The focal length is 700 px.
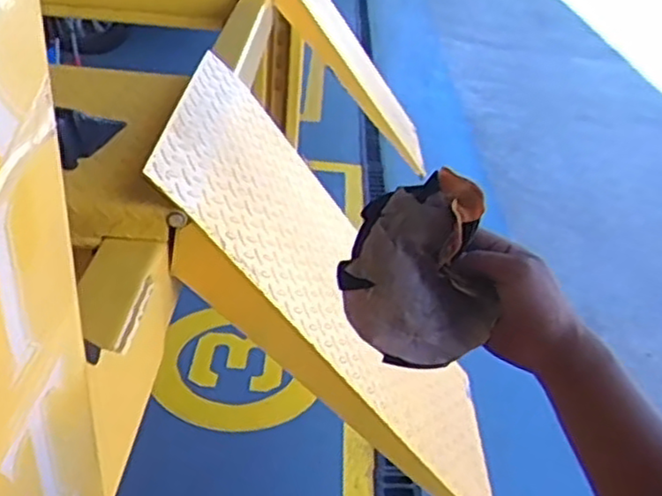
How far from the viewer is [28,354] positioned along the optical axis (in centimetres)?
28.1

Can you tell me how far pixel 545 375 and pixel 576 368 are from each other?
2.5 centimetres

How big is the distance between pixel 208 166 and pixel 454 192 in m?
0.498

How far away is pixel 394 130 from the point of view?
8.622 feet

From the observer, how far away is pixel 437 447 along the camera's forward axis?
4.099 feet

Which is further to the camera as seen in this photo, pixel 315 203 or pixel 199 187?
pixel 315 203

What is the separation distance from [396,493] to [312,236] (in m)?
1.023

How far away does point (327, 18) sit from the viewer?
95.25 inches

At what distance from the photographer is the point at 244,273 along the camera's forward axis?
0.932 metres

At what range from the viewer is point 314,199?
1.358 metres

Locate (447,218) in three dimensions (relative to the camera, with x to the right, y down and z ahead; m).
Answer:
(0.099, -0.025, 0.590)

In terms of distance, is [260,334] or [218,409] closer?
[260,334]

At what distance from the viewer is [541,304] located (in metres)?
0.564

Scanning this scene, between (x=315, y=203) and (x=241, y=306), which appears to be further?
(x=315, y=203)

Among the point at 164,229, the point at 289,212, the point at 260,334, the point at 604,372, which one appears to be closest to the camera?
the point at 604,372

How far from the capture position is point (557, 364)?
0.566 meters

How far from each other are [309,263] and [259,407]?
1.160m

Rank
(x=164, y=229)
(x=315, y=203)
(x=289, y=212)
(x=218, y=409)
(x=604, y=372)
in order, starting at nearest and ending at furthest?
1. (x=604, y=372)
2. (x=164, y=229)
3. (x=289, y=212)
4. (x=315, y=203)
5. (x=218, y=409)

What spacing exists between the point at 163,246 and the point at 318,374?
0.982 feet

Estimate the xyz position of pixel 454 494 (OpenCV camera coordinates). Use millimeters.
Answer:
(210, 420, 1188)

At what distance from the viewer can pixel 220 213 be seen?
964mm

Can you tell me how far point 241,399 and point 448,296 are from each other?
1765 millimetres

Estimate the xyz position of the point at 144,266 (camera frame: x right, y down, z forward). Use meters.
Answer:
(-0.244, 0.025, 0.911)
